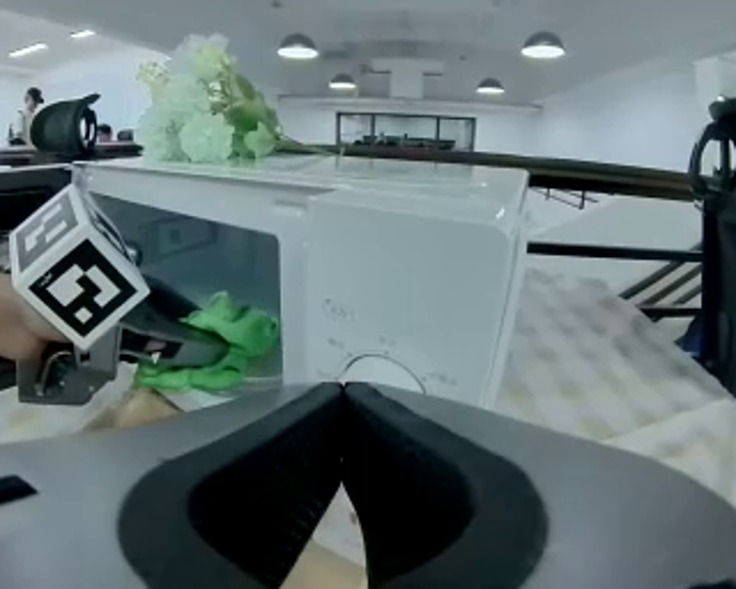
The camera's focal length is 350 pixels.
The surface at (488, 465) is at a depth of 2.8 inches.
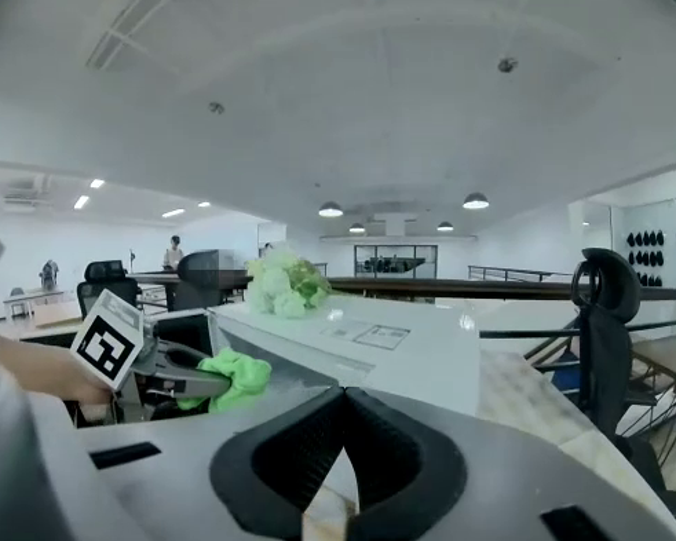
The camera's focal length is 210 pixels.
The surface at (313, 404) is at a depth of 3.2 inches.
